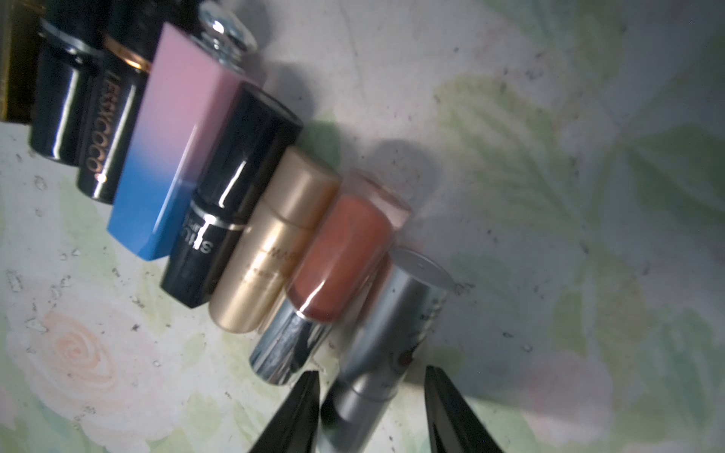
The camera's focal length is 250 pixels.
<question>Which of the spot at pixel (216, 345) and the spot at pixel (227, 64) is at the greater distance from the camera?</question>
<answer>The spot at pixel (216, 345)</answer>
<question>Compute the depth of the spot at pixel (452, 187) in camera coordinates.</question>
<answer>About 8.3 cm</answer>
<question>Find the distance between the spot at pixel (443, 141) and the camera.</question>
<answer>About 8.1 cm</answer>
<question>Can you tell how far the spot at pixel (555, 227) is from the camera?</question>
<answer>About 8.1 cm</answer>
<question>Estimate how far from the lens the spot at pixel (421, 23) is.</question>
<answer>About 7.4 cm</answer>
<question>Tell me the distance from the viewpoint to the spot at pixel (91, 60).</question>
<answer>About 7.8 cm</answer>
